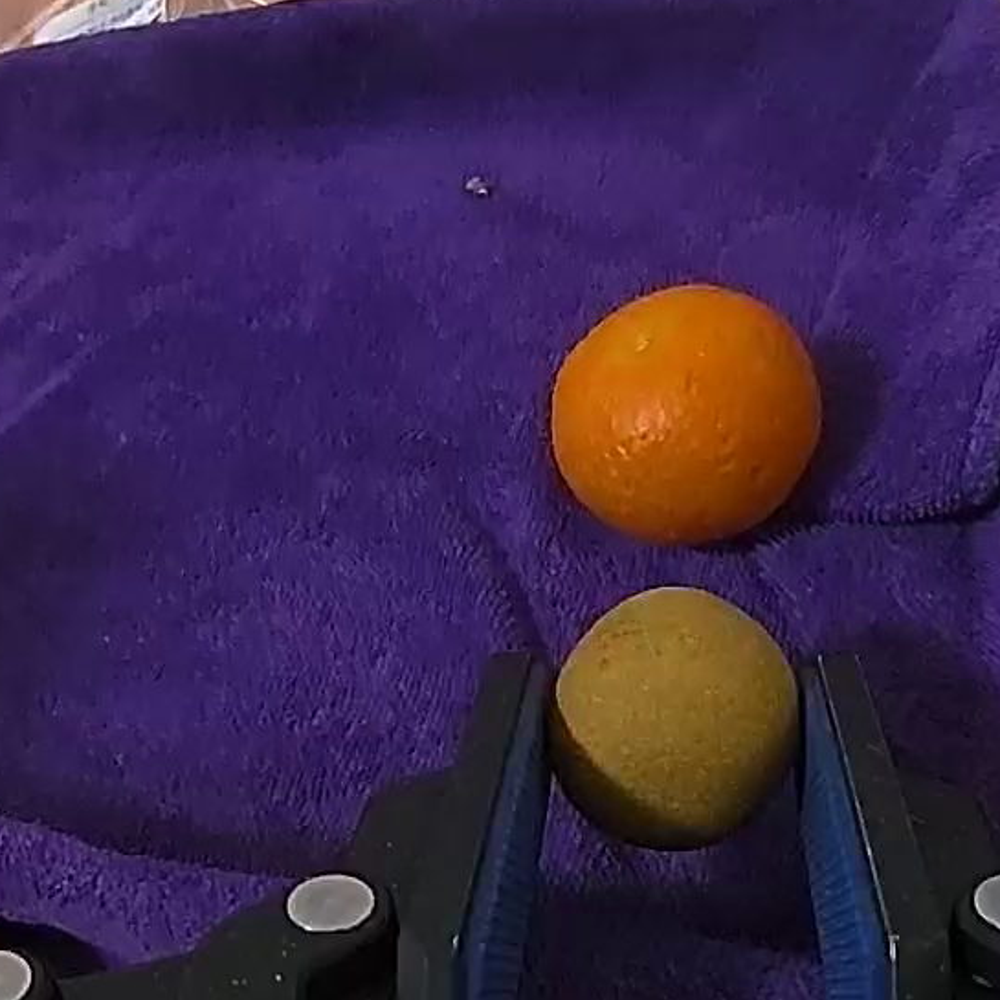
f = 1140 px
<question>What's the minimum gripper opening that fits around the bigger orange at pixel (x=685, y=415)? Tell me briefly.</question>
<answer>It measures about 3.8 cm.</answer>
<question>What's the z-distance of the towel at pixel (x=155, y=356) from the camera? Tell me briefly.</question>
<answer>Approximately 21.7 cm.</answer>
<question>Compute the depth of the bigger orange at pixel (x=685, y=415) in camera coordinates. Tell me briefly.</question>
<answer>15.3 cm.</answer>
